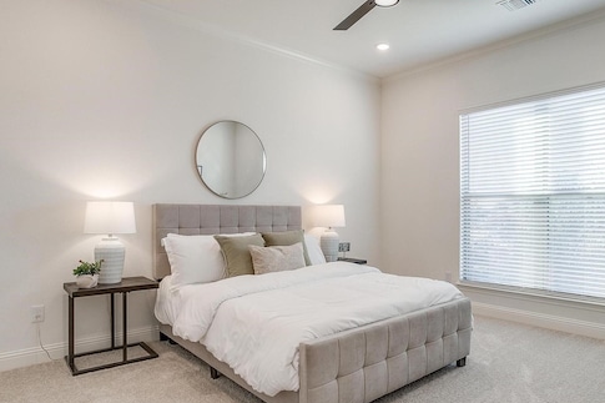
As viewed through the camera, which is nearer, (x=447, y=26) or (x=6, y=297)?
(x=6, y=297)

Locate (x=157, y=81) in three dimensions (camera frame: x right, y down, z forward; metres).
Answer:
(-1.32, -1.10, 3.95)

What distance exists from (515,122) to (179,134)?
352 centimetres

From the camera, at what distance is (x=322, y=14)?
153 inches

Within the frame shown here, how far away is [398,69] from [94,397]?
15.6 feet

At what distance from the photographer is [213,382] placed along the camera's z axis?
113 inches

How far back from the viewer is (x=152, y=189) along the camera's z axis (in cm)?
391

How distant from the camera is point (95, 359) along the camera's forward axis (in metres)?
3.40

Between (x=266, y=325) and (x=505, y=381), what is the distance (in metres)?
1.76

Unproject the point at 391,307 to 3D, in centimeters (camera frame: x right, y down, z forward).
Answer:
(58, 69, 259)

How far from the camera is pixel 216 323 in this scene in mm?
2768

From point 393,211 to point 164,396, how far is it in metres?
3.78

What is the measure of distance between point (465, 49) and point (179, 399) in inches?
175

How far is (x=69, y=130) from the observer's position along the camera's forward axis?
3.51 metres

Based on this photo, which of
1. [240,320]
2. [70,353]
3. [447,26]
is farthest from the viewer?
[447,26]

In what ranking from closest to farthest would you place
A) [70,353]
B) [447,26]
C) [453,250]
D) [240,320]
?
[240,320]
[70,353]
[447,26]
[453,250]

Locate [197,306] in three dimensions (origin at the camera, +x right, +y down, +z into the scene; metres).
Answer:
(-0.73, 0.75, 2.95)

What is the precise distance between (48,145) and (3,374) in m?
1.73

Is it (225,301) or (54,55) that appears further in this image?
(54,55)

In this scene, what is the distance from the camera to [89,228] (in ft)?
10.8

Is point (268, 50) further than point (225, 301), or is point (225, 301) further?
point (268, 50)

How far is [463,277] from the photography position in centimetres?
475

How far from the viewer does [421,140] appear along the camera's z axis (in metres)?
5.24
